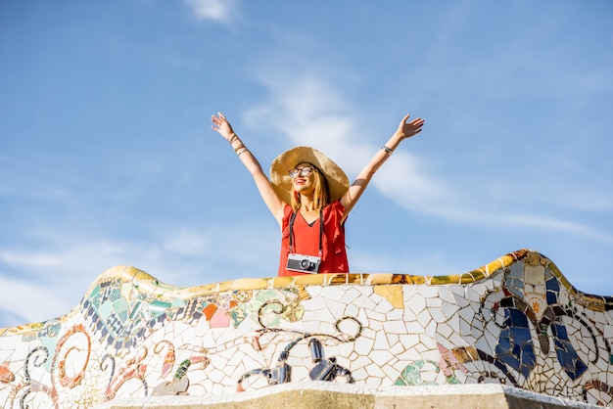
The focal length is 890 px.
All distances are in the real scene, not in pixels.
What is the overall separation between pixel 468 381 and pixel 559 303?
1.45 meters

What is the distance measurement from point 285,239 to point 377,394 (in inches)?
114

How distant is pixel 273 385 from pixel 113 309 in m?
2.04

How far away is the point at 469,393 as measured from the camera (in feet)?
20.5

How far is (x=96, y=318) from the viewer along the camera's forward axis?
26.3 feet

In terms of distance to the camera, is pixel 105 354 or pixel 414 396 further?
pixel 105 354

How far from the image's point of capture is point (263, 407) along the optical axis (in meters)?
6.30

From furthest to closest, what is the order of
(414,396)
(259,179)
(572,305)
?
1. (259,179)
2. (572,305)
3. (414,396)

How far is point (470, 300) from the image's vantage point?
7.09 metres

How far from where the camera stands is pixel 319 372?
6.56 metres

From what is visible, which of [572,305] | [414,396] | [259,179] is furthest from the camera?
[259,179]

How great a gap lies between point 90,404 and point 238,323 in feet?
5.32

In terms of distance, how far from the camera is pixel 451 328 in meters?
6.89

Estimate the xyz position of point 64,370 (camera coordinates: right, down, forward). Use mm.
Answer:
(-2189, 1499, 8039)

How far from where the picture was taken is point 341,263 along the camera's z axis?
8.63 m

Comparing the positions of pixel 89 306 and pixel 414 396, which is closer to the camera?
pixel 414 396

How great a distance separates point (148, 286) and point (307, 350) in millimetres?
1738

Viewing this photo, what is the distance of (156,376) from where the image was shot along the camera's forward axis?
6988mm

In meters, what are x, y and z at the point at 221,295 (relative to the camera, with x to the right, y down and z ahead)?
(-0.69, 0.74, 7.23)

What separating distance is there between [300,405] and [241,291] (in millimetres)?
1322

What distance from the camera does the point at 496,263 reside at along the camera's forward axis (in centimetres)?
739

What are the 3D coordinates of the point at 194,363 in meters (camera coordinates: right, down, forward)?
(-0.87, 1.23, 6.89)
